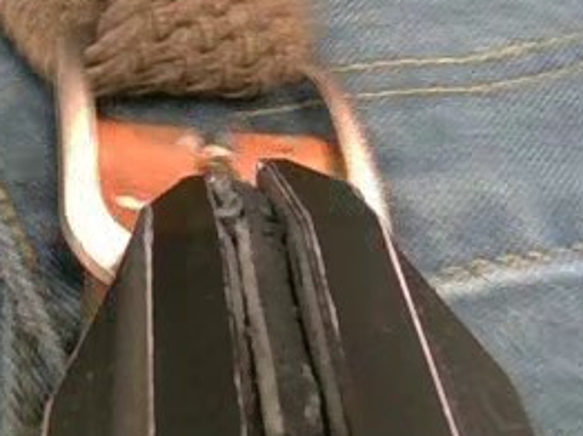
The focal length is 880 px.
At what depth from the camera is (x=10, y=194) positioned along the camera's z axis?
10.4 centimetres

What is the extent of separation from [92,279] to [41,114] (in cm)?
2.5

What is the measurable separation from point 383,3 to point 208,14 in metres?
0.04

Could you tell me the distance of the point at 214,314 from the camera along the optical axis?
0.06 metres

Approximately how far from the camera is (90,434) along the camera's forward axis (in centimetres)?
6.1

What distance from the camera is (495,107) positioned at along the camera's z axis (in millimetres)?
116

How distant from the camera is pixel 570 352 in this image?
109 mm

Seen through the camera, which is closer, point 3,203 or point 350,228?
point 350,228

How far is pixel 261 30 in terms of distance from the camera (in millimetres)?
106

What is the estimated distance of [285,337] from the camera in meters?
0.07

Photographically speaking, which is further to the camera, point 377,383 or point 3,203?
point 3,203

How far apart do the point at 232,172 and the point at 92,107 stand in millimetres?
20

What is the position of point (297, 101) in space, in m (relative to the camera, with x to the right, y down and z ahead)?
(0.000, -0.015, 0.108)

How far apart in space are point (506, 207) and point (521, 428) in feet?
0.20

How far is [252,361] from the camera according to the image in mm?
63

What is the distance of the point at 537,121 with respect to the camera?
0.370ft

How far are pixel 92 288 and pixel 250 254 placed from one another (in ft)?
0.10

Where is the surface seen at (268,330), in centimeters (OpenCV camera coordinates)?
(-0.2, 0.8, 6.5)

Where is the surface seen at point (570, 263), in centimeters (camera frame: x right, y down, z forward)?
(3.5, 0.6, 11.8)

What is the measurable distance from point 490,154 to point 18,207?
0.204 ft
